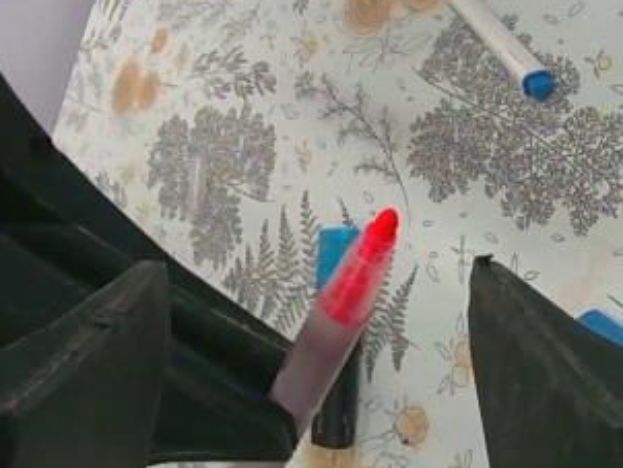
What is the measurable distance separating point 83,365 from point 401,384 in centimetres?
29.1

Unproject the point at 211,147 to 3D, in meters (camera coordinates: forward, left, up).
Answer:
(0.532, 0.066, 0.057)

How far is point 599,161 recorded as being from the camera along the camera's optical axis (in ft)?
1.025

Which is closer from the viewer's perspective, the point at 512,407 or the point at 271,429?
the point at 512,407

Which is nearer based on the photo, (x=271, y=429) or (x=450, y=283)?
(x=271, y=429)

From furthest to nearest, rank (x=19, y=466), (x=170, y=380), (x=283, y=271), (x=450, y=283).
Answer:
(x=283, y=271), (x=450, y=283), (x=170, y=380), (x=19, y=466)

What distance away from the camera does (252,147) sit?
49.4cm

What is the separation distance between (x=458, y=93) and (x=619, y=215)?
10.3cm

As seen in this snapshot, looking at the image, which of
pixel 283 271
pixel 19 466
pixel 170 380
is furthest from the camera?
pixel 283 271

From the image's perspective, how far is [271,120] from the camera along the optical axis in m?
0.485

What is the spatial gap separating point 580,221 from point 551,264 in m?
0.021

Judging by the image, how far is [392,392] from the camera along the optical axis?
14.96 inches

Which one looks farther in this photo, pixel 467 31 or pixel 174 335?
pixel 467 31

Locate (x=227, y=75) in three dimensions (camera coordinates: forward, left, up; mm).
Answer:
(530, 55, 105)

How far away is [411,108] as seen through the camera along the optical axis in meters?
0.395

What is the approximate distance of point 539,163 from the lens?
333 millimetres

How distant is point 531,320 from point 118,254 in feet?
0.316

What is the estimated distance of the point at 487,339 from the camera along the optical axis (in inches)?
5.20

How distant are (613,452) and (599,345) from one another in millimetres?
30

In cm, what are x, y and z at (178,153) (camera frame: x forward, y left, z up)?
(56.2, 9.2, 5.6)

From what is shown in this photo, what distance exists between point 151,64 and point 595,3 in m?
0.380

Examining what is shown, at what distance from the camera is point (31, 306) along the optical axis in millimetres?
158

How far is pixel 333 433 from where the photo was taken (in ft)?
1.285
